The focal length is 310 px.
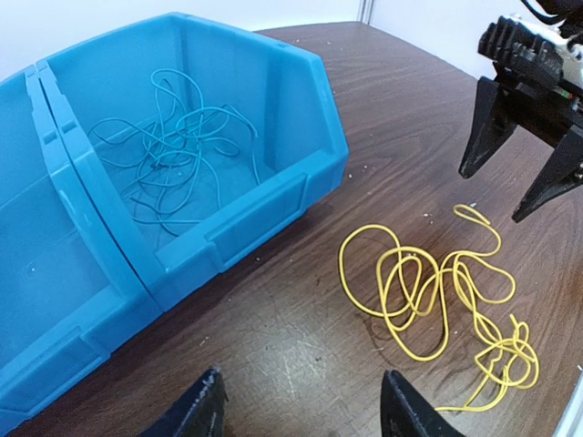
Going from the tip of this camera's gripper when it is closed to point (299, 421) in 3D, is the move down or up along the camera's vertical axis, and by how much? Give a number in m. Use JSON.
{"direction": "down", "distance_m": 0.054}

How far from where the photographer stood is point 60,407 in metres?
0.129

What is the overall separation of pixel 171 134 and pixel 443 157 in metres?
0.289

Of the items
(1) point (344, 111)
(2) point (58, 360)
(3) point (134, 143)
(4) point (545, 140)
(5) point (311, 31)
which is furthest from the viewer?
(5) point (311, 31)

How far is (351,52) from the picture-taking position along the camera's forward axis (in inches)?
18.95

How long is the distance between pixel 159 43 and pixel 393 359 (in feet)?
1.129

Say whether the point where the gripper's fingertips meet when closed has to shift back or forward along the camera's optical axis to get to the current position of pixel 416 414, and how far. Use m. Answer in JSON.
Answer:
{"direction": "back", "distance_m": 0.030}

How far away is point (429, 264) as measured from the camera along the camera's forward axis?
218mm

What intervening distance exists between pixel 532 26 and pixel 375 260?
180 millimetres

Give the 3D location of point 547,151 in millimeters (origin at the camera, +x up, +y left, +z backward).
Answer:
(120, -392, -364)

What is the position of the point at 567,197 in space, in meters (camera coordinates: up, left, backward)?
(0.040, -0.353, -0.297)

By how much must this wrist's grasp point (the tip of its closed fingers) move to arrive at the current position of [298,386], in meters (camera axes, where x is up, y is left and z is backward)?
(-0.038, 0.001, -0.067)

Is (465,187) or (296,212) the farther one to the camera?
(465,187)

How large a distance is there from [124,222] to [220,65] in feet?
0.576

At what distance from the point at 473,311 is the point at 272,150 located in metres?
0.200

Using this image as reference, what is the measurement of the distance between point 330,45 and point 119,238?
52.2cm

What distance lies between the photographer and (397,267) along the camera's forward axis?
215 mm

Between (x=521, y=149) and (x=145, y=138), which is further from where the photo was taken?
(x=521, y=149)

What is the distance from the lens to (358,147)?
299mm

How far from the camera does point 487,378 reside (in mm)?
164

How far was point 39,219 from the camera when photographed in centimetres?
20.7

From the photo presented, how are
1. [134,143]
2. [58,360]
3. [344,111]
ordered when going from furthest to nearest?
[344,111] > [134,143] > [58,360]

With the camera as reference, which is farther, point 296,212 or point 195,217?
point 195,217

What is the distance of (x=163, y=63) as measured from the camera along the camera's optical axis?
0.267 m

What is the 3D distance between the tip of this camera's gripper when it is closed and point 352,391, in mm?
85

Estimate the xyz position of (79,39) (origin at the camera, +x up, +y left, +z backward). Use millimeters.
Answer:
(313, 365, -354)

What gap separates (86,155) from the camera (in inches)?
4.05
